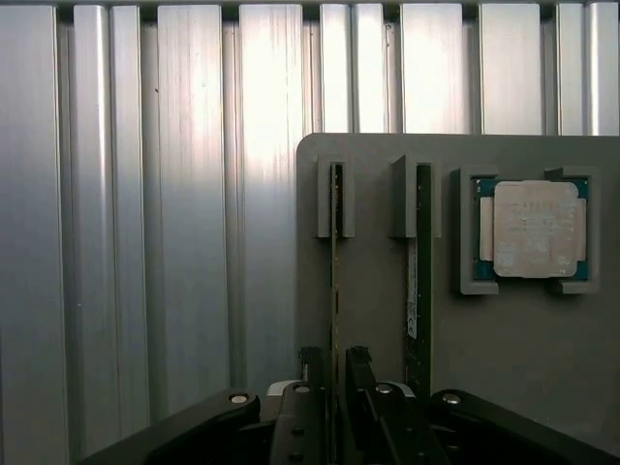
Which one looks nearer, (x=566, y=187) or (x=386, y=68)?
(x=566, y=187)

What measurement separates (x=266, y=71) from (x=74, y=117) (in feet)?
0.319

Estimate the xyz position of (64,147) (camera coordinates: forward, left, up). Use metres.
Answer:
(0.185, 0.120, 0.044)

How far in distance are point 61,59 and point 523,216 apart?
0.232 meters

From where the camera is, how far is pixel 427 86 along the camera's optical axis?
18.9 centimetres

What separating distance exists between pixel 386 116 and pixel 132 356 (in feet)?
0.562

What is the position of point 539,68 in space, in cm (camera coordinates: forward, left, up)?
(19.0, -11.6, 8.5)

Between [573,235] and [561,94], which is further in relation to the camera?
[561,94]

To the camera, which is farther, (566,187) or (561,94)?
(561,94)

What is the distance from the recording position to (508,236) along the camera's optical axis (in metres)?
0.168

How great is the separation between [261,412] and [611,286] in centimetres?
18.1

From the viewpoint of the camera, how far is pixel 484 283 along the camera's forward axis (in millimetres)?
171

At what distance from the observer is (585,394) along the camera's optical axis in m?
0.183

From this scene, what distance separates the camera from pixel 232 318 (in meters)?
0.186

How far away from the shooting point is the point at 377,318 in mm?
181

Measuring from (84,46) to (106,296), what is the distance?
0.404 feet

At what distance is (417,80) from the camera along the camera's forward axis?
0.618 feet

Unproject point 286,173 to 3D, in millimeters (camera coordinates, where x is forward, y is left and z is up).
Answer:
(186, 11, 31)

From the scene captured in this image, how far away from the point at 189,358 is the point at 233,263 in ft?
0.168

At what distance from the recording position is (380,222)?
0.593 ft

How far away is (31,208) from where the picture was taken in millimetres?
184
